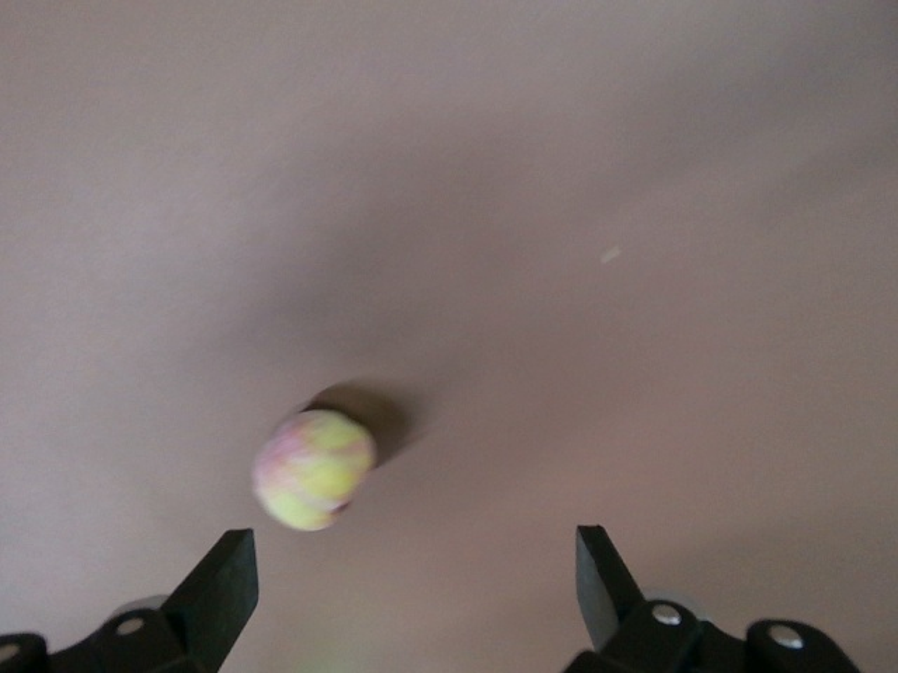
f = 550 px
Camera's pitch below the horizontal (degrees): 61
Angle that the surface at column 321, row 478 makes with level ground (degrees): 35
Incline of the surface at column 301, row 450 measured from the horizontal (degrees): 54
